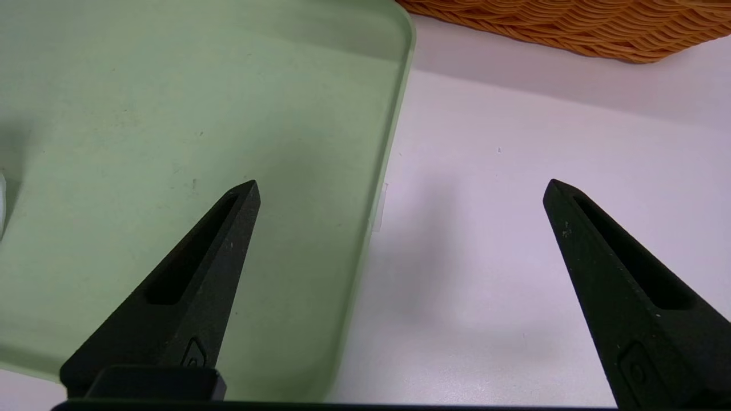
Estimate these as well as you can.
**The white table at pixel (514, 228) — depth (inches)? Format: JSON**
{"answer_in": 8.5}

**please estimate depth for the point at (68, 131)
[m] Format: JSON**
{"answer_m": 0.228}

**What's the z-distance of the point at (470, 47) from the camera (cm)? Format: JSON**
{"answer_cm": 25.3}

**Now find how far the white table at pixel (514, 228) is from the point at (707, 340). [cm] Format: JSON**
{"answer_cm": 15.4}

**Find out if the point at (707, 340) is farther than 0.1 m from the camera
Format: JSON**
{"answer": false}

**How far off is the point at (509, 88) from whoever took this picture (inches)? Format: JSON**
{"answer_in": 9.6}

